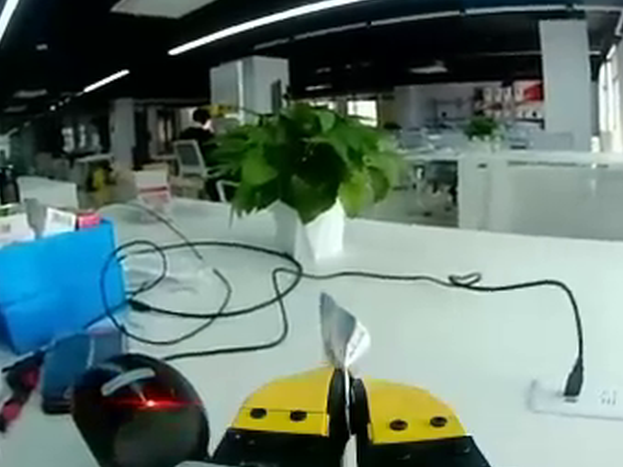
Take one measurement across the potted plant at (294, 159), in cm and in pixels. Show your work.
True span ≈ 25.3 cm
Endpoints: (249, 123), (357, 211)
Span in the image = sqrt((357 - 249)^2 + (211 - 123)^2) = 139 px
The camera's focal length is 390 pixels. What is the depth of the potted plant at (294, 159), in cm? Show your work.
Distance = focal length * true span / span in the image = 390 * 25.3 / 139 = 71.0 cm
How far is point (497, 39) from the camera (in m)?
5.014
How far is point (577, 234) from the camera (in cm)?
85.2
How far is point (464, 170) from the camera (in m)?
3.216
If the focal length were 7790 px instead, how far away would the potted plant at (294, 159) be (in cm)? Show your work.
Distance = focal length * true span / span in the image = 7790 * 25.3 / 139 = 1417.9 cm
